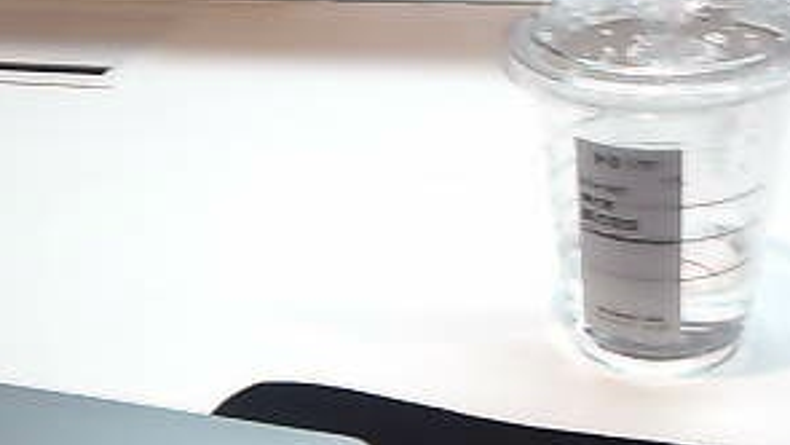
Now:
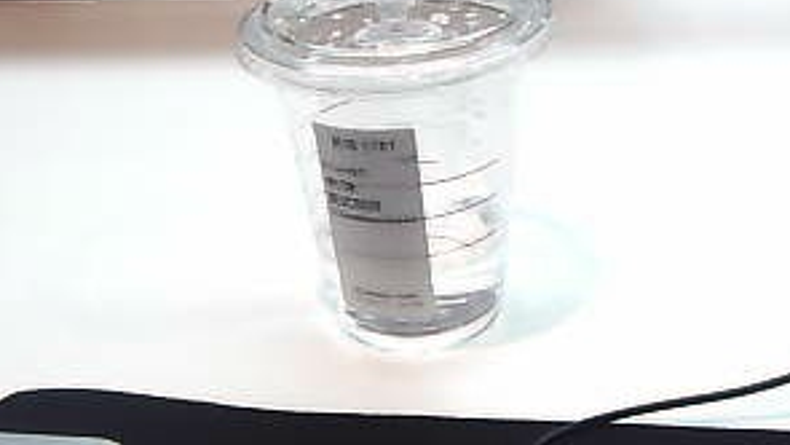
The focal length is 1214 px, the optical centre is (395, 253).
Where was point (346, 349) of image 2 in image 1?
[580, 367]
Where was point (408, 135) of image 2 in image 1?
[675, 156]
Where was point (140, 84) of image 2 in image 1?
[368, 87]
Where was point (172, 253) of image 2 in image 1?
[403, 257]
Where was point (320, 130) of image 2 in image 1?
[582, 145]
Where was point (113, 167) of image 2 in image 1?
[344, 168]
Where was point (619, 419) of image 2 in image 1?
out of view
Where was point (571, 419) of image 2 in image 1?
out of view
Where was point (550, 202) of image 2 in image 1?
out of view
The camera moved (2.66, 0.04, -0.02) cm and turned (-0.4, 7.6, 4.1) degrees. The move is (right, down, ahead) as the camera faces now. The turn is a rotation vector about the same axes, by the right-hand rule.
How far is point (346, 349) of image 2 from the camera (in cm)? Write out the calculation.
In image 1: (580, 367)
Lens distortion: small
Corrected for the turn = (580, 367) rotated by (0.4, -7.6, -4.1) degrees = (425, 350)
Shift in x = 425 - 346 = 79 px
Pixels from centre = 425 - 395 = 30 px
Depth = (focal length · move right - pixels from centre · move ahead) / shift = (1214 · 2.66 - 30 · (-0.02)) / 79 = (3229.24 - (-0.6)) / 79 = 3229.84 / 79 = 40.9 cm
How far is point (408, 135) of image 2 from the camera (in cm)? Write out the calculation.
In image 1: (675, 156)
Lens distortion: small
Corrected for the turn = (675, 156) rotated by (0.4, -7.6, -4.1) degrees = (502, 136)
Shift in x = 502 - 408 = 94 px
Pixels from centre = 502 - 395 = 107 px
Depth = (focal length · move right - pixels from centre · move ahead) / shift = (1214 · 2.66 - 107 · (-0.02)) / 94 = (3229.24 - (-2.14)) / 94 = 3231.38 / 94 = 34.4 cm
